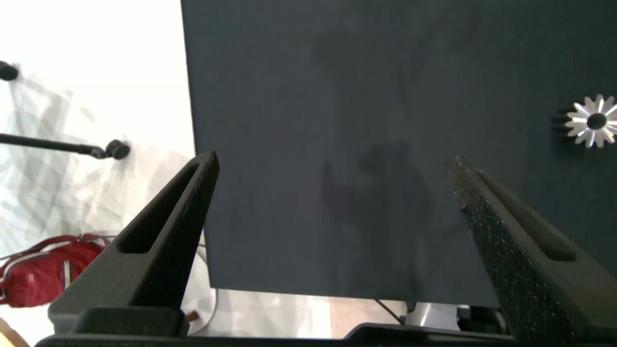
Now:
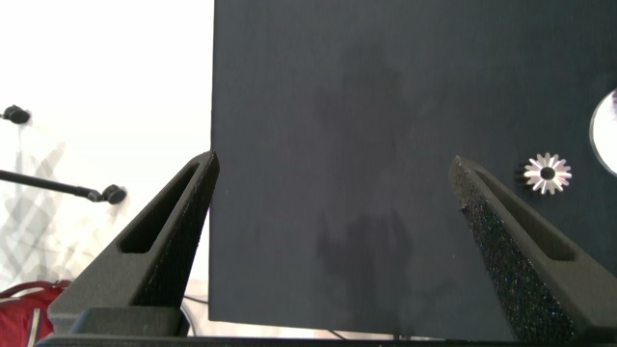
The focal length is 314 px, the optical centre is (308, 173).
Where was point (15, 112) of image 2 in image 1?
[2, 68]
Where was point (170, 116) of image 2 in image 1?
[162, 62]
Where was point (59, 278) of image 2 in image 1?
[81, 231]
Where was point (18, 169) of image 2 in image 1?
[19, 128]
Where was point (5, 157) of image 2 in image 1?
[5, 117]
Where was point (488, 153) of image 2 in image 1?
[520, 98]
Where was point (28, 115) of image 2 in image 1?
[16, 70]
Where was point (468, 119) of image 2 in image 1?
[497, 55]
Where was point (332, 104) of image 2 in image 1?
[328, 45]
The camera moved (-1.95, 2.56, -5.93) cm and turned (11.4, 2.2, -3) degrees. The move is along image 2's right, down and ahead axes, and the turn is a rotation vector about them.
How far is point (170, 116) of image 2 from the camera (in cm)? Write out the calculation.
Match in image 1: (162, 62)
Lens distortion: small
Without the rotation = (162, 62) rotated by (-11.4, -2.2, 3) degrees = (159, 120)
Shift in x = 159 - 170 = -11 px
Pixels from centre = 159 - 308 = -149 px
Depth = (focal length * move right - pixels from centre * move ahead) / shift = (314 * (-1.95) - (-149) * (-5.93)) / (-11) = (-612.3 - 883.57) / (-11) = -1495.87 / (-11) = 136.0 cm
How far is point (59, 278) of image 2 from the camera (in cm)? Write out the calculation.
Match in image 1: (81, 231)
Lens distortion: small
Without the rotation = (81, 231) rotated by (-11.4, -2.2, 3) degrees = (44, 288)
Shift in x = 44 - 59 = -15 px
Pixels from centre = 44 - 308 = -264 px
Depth = (focal length * move right - pixels from centre * move ahead) / shift = (314 * (-1.95) - (-264) * (-5.93)) / (-15) = (-612.3 - 1565.52) / (-15) = -2177.82 / (-15) = 145.2 cm
